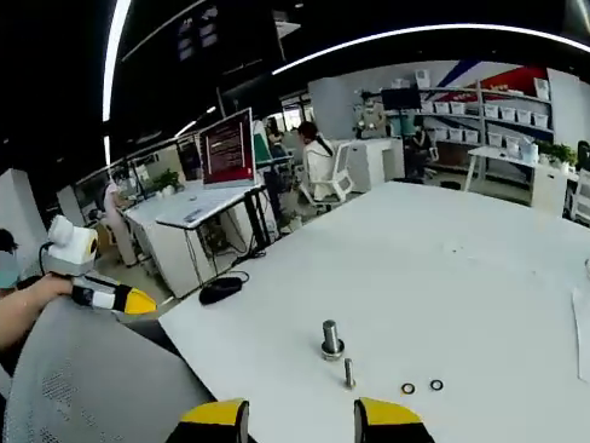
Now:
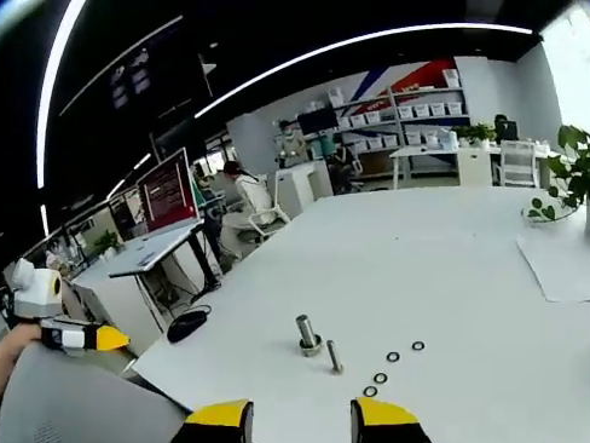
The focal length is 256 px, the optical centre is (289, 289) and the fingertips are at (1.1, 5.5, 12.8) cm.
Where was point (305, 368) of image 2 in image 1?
[320, 373]
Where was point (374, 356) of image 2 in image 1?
[389, 381]
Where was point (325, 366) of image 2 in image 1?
[339, 377]
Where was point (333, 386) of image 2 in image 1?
[341, 401]
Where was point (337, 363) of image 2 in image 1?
[351, 379]
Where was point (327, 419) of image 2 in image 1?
[329, 436]
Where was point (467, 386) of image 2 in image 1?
out of view
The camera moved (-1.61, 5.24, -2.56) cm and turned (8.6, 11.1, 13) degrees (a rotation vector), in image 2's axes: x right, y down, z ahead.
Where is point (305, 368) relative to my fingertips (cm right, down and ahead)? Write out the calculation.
Match in image 1: (320, 373)
Lens distortion: small
With the camera's turn undone = (320, 373) rotated by (-8.6, -11.1, -13) degrees = (294, 412)
Parallax in y = 412 - 368 = 44 px
Pixels from centre = 412 - 289 = 123 px
Depth = (focal length * move down - pixels from centre * move ahead) / parallax = (256 * 5.24 - 123 * (-2.56)) / 44 = (1341.44 - (-314.88)) / 44 = 1656.32 / 44 = 37.6 cm
Right of the camera: about 2.5 cm
Down from the camera: about 12.0 cm
Offset = (right, down, depth) - fingertips = (2.5, 12.0, 37.6) - (1.1, 5.5, 12.8) = (1.4, 6.5, 24.8) cm
Between the fingers? no
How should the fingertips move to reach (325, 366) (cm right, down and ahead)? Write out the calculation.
Match in image 1: (339, 377)
Lens distortion: small
With the camera's turn undone = (339, 377) rotated by (-8.6, -11.1, -13) degrees = (314, 411)
Parallax in y = 411 - 366 = 45 px
Pixels from centre = 411 - 289 = 122 px
Depth = (focal length * move down - pixels from centre * move ahead) / parallax = (256 * 5.24 - 122 * (-2.56)) / 45 = (1341.44 - (-312.32)) / 45 = 1653.76 / 45 = 36.8 cm
Right of the camera: about 5.5 cm
Down from the camera: about 11.4 cm
Offset = (right, down, depth) - fingertips = (5.5, 11.4, 36.8) - (1.1, 5.5, 12.8) = (4.4, 5.9, 24.0) cm
Between the fingers? no
